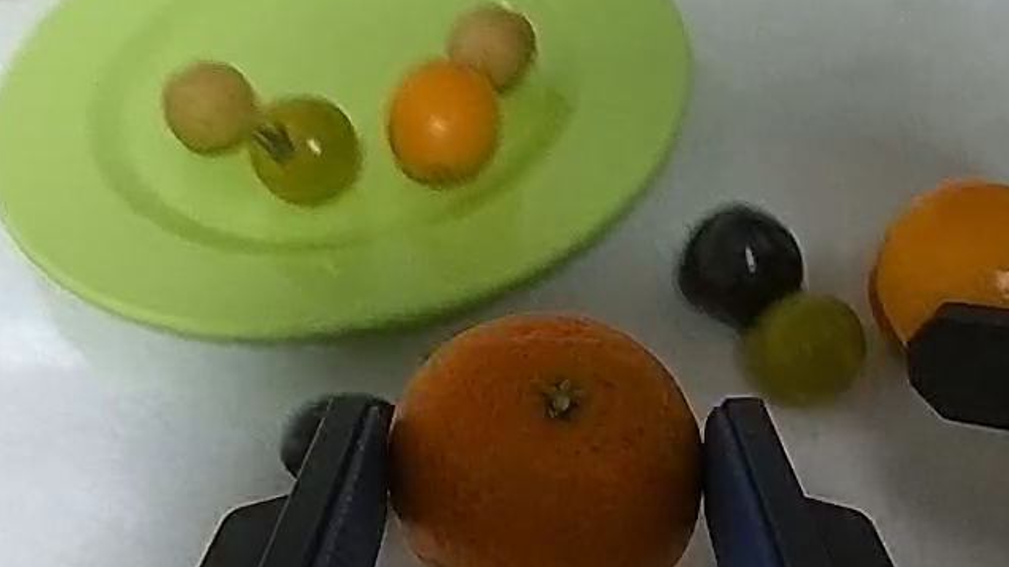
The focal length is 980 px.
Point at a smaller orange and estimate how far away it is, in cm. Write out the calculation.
Location: (445, 110)
Endpoints: (444, 59), (444, 185)
Apparent size = 185 − 59 = 126 px
True size ≈ 3.3 cm
Distance = focal length × true size ÷ apparent size = 980 × 3.3 ÷ 126 = 25.7 cm
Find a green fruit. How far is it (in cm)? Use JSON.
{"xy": [806, 347], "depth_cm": 20.2}
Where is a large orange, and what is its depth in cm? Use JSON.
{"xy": [541, 447], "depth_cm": 10.9}
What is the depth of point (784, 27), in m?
0.327
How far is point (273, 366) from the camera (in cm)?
22.3
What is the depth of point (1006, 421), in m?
0.122
